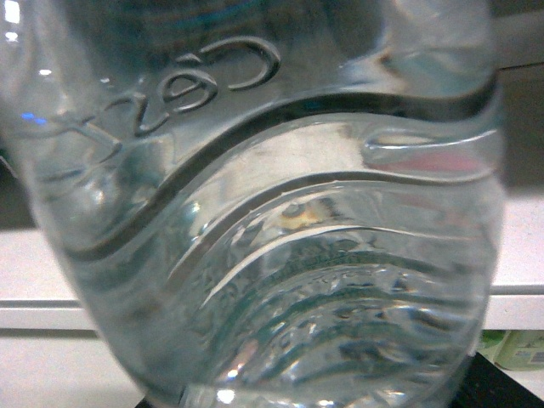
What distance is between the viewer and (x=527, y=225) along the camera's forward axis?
28.5 cm

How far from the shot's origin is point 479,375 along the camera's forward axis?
2.67 inches

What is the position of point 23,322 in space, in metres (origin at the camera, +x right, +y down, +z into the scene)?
(-0.267, 0.117, 0.350)

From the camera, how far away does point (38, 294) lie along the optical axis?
0.356 metres

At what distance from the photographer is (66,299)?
0.341 m

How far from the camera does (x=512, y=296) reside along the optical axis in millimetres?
248

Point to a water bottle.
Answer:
(272, 213)

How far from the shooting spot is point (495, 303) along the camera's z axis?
9.87 inches

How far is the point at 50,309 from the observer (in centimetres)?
33.7

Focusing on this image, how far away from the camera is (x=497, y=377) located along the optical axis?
2.65 inches
